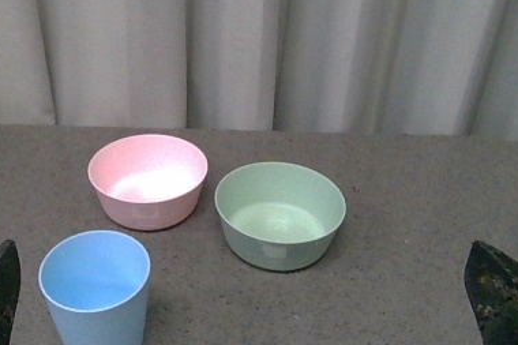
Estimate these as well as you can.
Give the lateral move that would center the gripper on the cup at [94, 277]. (Unit: cm) Leave out the unit. Use signs: + is left.
=> +8.0
As seen by the hand camera, should the hand move up or down to line up on the cup at [94, 277]?
=> down
what's the forward distance to the cup at [94, 277] from the fingertips along the tool axis
(Unit: cm) Leave out the unit.
=> 22.8
